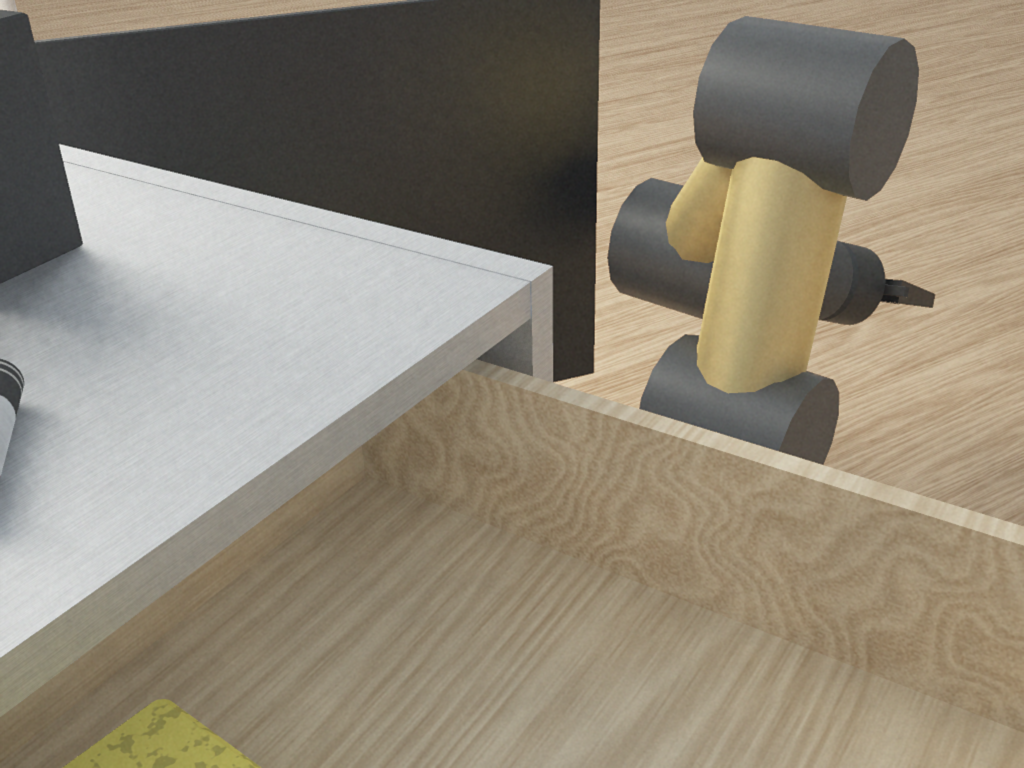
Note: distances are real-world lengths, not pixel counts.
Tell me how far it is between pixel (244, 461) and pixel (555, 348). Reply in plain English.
Pixel (244, 461) and pixel (555, 348) are 76.9 cm apart.
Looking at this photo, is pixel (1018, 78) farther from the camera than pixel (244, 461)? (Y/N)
Y
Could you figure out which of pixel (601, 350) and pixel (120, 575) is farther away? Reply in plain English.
When pixel (601, 350) and pixel (120, 575) are compared by camera distance, the farther is pixel (601, 350).
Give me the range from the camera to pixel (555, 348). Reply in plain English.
The scene depth at pixel (555, 348) is 103.0 cm.
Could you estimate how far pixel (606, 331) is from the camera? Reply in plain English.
The range from the camera to pixel (606, 331) is 132.7 cm.
